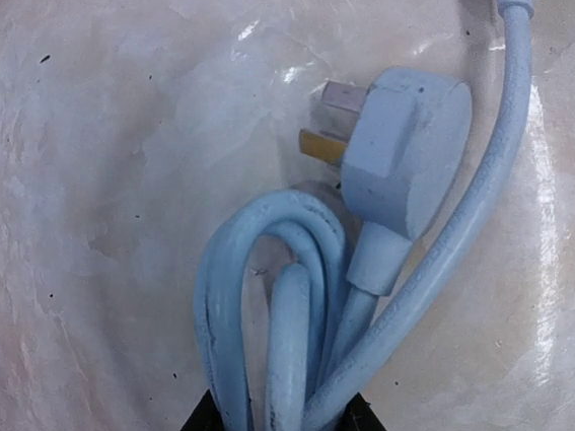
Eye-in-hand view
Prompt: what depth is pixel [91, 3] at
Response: Depth: 11.7 centimeters.

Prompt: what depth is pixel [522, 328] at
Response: Depth: 8.5 centimeters.

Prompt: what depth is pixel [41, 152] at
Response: Depth: 12.1 centimeters.

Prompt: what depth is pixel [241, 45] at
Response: Depth: 10.2 centimeters.

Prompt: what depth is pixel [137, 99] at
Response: Depth: 11.0 centimeters.

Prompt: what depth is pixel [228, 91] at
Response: Depth: 10.3 centimeters.

